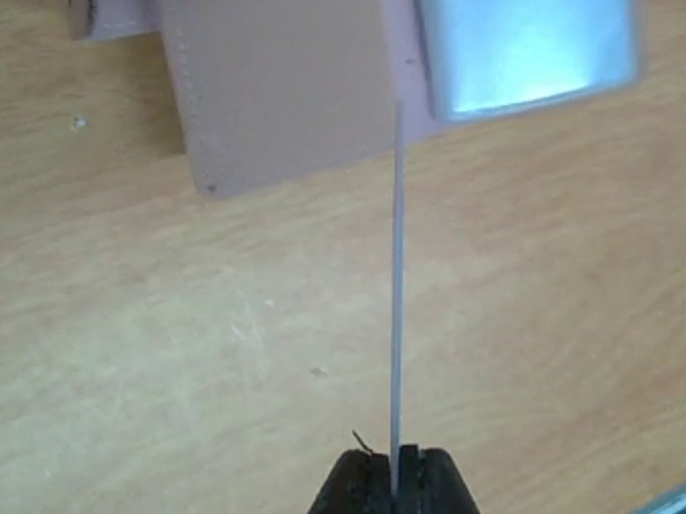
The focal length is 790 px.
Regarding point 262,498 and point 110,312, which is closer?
point 110,312

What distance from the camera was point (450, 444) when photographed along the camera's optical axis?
0.27 meters

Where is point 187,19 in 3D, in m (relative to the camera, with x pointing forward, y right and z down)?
(0.183, -0.036, -0.055)

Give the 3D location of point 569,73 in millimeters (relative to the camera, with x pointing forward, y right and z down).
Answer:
(225, 66, -53)

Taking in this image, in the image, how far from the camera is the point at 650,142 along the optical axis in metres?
0.27

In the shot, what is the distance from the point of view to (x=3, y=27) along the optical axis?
0.18 meters

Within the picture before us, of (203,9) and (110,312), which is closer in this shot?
(203,9)

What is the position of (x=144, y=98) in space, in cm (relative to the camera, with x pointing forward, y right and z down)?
(19.8, -4.9, -4.0)

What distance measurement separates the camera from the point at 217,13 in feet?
0.61

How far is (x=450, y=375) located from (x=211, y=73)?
5.02 inches

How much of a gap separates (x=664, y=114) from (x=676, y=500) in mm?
164

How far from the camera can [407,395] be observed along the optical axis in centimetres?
25.5

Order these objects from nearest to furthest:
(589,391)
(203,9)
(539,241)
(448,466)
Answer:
(448,466), (203,9), (539,241), (589,391)

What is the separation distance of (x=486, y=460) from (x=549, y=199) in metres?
0.09

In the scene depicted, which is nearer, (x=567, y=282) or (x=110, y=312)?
(x=110, y=312)

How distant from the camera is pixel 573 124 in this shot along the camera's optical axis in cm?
25.3

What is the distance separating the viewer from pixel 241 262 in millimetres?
220

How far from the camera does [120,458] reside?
22.1 centimetres

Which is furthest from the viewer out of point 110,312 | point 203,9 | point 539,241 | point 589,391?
point 589,391

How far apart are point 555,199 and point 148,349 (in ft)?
0.45

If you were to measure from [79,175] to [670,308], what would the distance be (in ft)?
0.71

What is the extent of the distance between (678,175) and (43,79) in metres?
0.21

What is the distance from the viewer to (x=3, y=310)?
19.8cm
